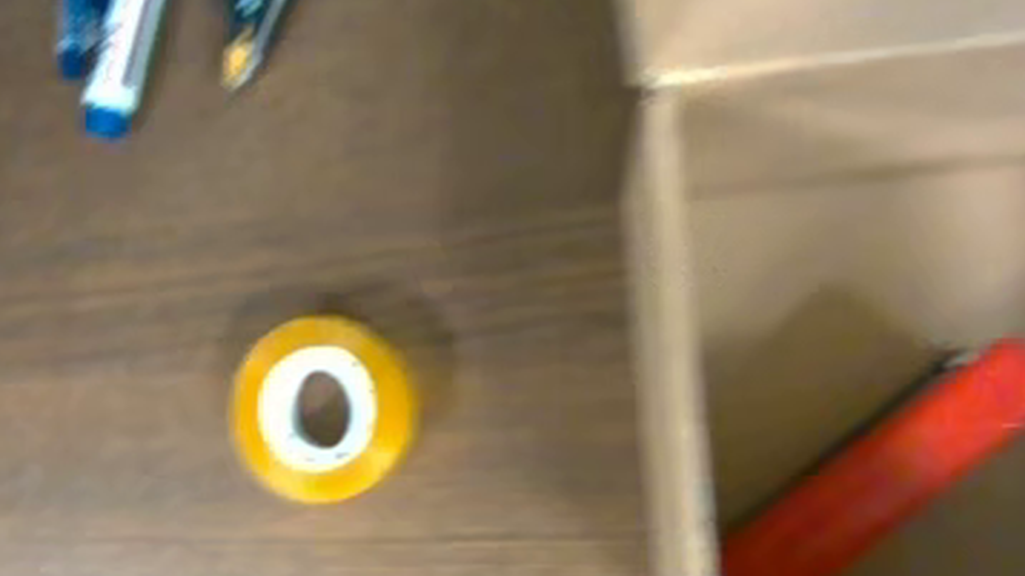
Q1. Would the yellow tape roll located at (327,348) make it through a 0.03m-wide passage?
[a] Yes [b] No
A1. [b]

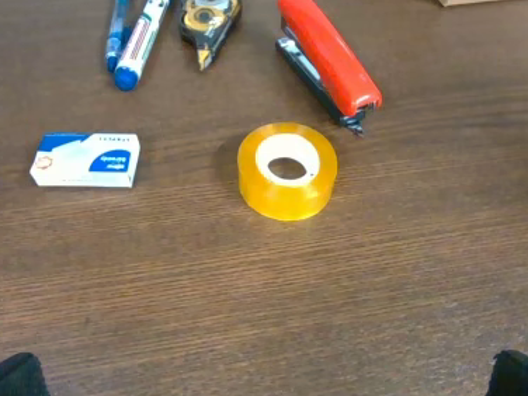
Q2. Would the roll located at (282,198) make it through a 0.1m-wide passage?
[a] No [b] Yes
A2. [b]

